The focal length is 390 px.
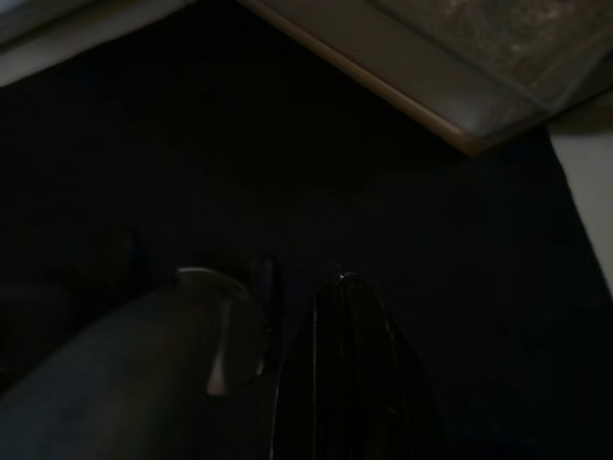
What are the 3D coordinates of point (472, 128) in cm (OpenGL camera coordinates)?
(23.6, 13.8, -55.2)

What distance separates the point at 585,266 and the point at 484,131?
0.267m

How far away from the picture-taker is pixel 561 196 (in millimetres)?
589

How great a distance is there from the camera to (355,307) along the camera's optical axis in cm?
8.7

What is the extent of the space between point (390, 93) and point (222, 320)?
1.414 feet

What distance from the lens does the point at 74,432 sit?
12.2 cm

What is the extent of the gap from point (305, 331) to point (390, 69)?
0.543 m

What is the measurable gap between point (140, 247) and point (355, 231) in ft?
1.182

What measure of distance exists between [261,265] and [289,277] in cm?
5.0

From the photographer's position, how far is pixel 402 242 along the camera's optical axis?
612 mm

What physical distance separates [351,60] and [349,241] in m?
0.270

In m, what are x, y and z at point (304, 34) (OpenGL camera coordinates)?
(-0.004, 0.282, -0.571)

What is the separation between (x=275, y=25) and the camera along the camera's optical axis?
1.952ft

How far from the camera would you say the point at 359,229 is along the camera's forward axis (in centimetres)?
61.4

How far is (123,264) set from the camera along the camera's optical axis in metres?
0.652

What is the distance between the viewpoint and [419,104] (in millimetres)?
554

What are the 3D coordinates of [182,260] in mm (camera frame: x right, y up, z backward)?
(-206, -57, -642)

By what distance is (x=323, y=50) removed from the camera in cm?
56.8
